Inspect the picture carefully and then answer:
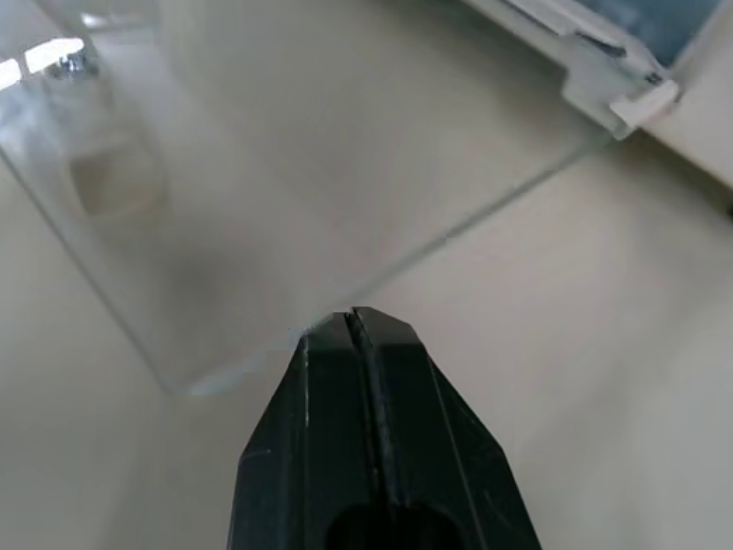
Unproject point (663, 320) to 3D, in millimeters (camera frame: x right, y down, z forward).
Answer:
(79, 12, 154)

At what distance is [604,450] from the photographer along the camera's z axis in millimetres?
125

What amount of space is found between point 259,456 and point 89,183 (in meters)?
0.104

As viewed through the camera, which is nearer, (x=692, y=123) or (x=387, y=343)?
(x=387, y=343)

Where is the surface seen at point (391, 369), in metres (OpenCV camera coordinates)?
(0.003, 0.012, 0.071)

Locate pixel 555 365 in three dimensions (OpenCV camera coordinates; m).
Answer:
(0.045, 0.022, 0.137)

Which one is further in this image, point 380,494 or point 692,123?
point 692,123

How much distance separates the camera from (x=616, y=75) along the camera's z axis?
0.167 meters

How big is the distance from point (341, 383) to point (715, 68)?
14.6cm

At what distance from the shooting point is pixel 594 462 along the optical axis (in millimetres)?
122

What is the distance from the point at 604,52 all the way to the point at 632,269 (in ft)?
0.208

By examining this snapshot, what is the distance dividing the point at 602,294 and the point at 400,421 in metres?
0.109

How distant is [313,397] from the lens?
67mm

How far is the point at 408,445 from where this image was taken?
2.45 inches

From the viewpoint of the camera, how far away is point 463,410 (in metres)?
0.069

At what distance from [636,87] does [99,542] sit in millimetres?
176

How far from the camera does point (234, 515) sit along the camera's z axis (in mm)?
61

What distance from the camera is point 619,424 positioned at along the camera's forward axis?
5.12 inches

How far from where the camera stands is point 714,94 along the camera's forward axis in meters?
0.158

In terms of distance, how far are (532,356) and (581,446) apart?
0.075ft
